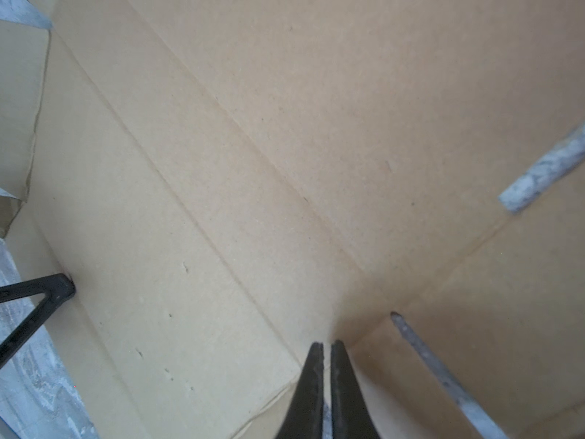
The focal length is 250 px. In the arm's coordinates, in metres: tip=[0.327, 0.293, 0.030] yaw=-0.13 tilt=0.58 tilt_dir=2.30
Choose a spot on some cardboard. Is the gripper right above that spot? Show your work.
Cardboard: at (334, 132)
Going straight down, the gripper lands at: (334, 339)
Gap right in the image ≈ 0.000 m
Gap up in the image ≈ 0.081 m
Image right, in the arm's axes = (cos(yaw), sin(yaw)) = (cos(-0.13), sin(-0.13)) = (0.992, -0.130)
Image up, in the arm's axes = (-sin(yaw), cos(yaw)) = (0.130, 0.992)
Move = gap right × image right + gap up × image up = 0.000 × (0.992, -0.130) + 0.081 × (0.130, 0.992) = (0.011, 0.080) m
New position = tip + move = (0.327, 0.293) + (0.011, 0.080) = (0.338, 0.373) m
Length of the move = √(0.011² + 0.080²) = 0.081 m
Lined up (within 0.02 m)? 0.081 ≥ 0.02, so no
